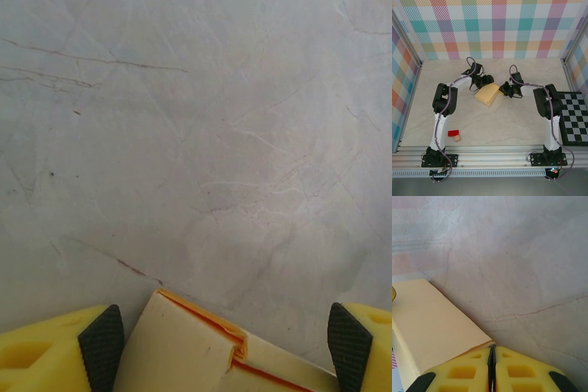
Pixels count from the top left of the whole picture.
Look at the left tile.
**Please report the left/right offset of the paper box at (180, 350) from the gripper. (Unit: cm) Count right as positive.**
-1.1

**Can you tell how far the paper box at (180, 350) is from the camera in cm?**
8.0

